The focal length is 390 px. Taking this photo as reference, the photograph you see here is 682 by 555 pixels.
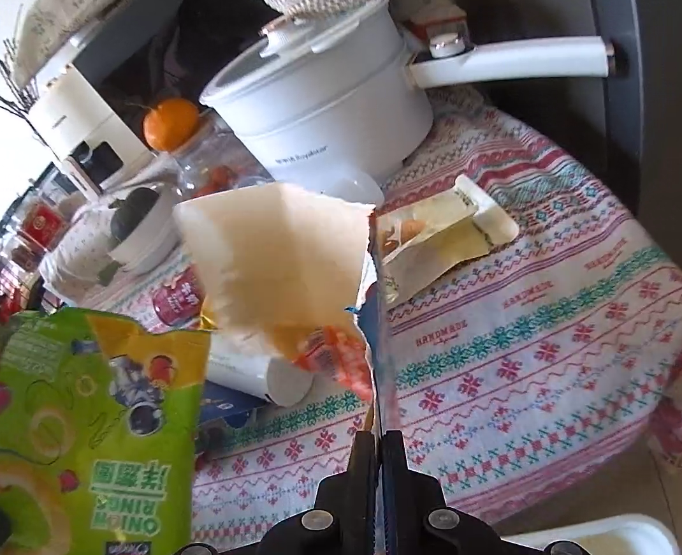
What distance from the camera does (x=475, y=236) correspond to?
1.043 feet

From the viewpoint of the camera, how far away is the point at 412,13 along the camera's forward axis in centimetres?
56.9

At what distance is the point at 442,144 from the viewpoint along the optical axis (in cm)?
42.5

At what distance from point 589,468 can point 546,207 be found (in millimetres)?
215

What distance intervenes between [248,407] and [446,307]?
185 mm

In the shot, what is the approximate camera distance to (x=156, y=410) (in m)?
0.207

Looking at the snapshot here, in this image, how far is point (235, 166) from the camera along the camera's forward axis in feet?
1.834

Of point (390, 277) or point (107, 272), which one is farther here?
point (107, 272)

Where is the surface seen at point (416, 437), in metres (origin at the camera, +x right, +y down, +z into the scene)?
(0.050, 0.105, 0.242)

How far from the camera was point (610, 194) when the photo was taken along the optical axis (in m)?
0.270

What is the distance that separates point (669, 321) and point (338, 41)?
328 millimetres

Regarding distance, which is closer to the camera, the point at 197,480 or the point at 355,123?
the point at 197,480

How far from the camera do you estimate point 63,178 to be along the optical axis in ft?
2.699

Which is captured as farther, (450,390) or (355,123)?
(355,123)

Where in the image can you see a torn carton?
[281,250]

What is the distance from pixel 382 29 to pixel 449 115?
0.153m

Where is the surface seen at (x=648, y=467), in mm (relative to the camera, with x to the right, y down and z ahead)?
(409, 237, 357)

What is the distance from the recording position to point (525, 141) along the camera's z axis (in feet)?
1.226
